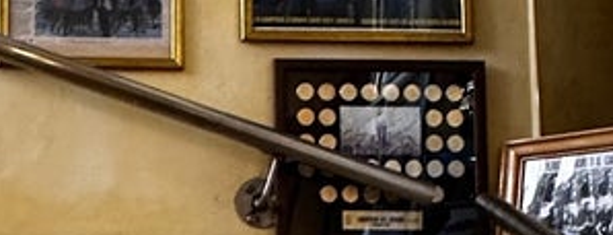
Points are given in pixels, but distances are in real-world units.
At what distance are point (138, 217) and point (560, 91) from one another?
0.70m

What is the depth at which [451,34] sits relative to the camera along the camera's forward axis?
2.16 m

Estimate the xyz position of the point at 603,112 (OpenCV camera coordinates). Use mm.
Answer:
(477, -8, 2184)

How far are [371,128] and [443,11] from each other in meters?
0.23

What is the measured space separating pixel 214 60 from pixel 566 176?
56 cm

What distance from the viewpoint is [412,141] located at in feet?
6.94

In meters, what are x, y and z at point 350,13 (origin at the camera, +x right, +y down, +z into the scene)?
(0.07, -0.16, 2.14)

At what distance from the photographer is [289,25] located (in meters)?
2.12

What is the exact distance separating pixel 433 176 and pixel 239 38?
14.6 inches

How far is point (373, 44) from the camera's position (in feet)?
7.01

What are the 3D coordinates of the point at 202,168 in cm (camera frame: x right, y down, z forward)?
(-16, 8, 208)

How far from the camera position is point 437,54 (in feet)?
7.11

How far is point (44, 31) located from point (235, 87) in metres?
0.31

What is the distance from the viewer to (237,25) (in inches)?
83.6

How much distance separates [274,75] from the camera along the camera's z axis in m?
2.12

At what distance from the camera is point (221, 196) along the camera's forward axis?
2083mm

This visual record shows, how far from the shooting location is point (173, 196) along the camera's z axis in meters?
2.07

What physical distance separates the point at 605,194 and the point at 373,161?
370 mm
